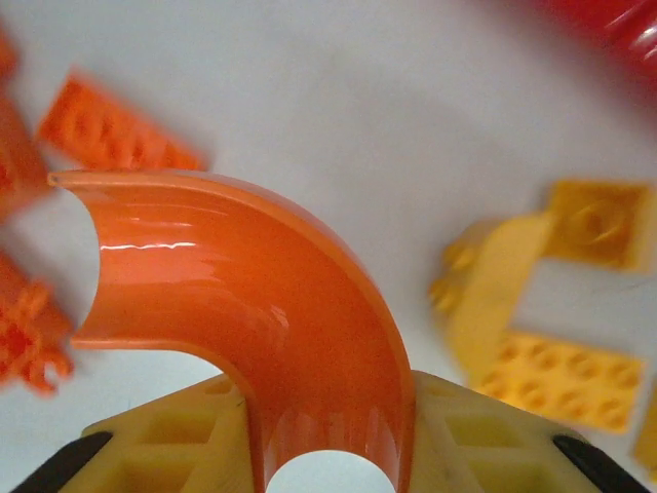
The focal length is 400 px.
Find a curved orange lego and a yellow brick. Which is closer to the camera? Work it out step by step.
Curved orange lego: at (216, 274), depth ≈ 7.6 cm
Yellow brick: at (606, 226), depth ≈ 14.4 cm
Depths: 7.6 < 14.4
Answer: curved orange lego
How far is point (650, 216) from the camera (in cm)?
13.6
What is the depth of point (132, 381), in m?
0.178
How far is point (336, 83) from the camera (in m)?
0.166
